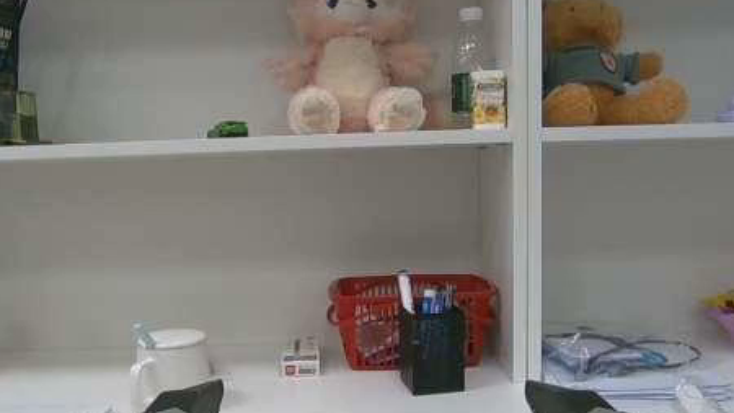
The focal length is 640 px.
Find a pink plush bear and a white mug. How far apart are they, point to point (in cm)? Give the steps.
Pink plush bear: pixel (354, 74), depth ≈ 92.2 cm
White mug: pixel (176, 363), depth ≈ 77.9 cm
Difference across the image ≈ 44.9 cm
Depth difference = 92.2 - 77.9 = 14.3 cm
Distance = √(difference across the image² + depth difference²) = √(44.9² + 14.3²) = 47.1 cm
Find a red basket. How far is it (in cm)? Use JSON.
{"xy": [364, 302], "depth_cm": 92.4}
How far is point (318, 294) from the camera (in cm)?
110.9
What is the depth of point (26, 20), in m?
1.07
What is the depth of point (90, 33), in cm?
106.5
